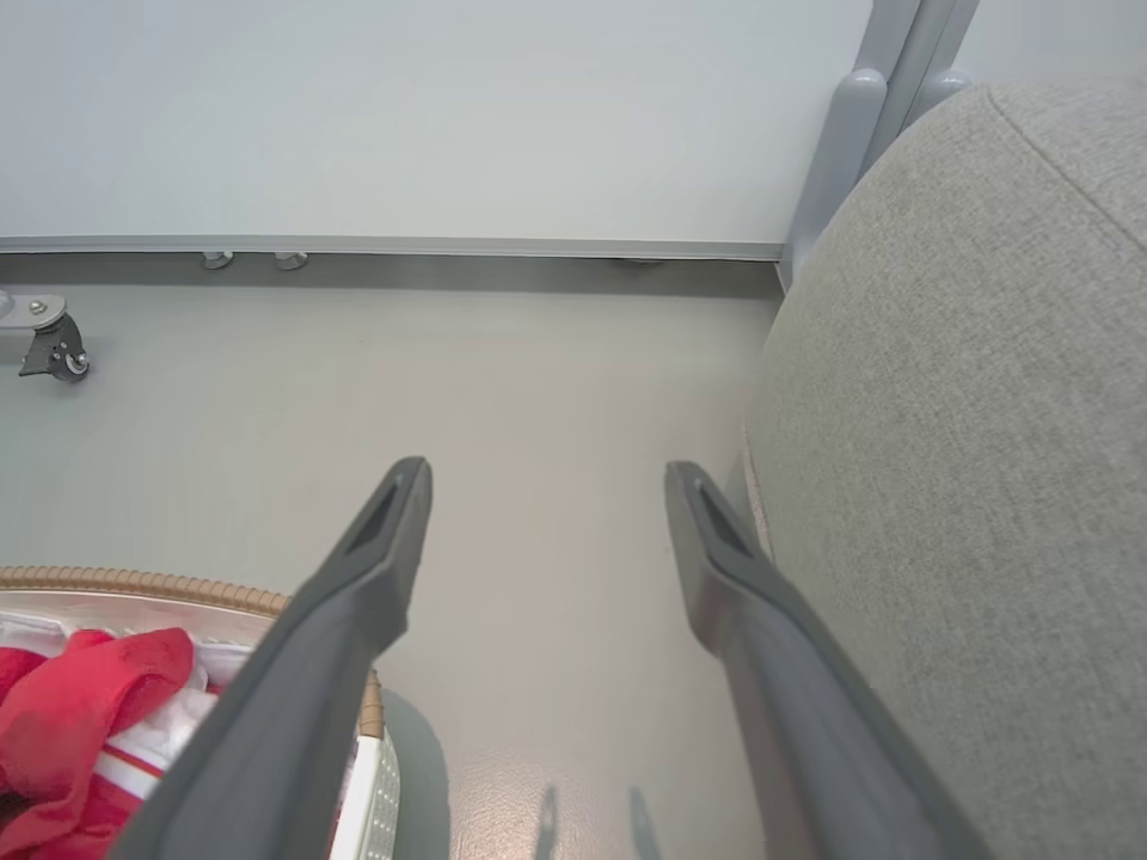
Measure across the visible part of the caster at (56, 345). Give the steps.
Real span ≈ 5.7 cm
Edge pixels: (53, 375), (60, 317)
Span in pixels = √((60 − 53)² + (375 − 317)²) = 58 px
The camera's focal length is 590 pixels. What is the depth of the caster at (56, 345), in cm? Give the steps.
Distance = focal length × real span ÷ span in pixels = 590 × 5.7 ÷ 58 = 58.0 cm
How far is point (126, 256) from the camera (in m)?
0.738
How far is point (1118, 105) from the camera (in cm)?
18.0
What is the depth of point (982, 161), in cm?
20.3
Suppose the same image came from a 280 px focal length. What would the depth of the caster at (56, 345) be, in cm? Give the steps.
Distance = focal length × real span ÷ span in pixels = 280 × 5.7 ÷ 58 = 27.5 cm
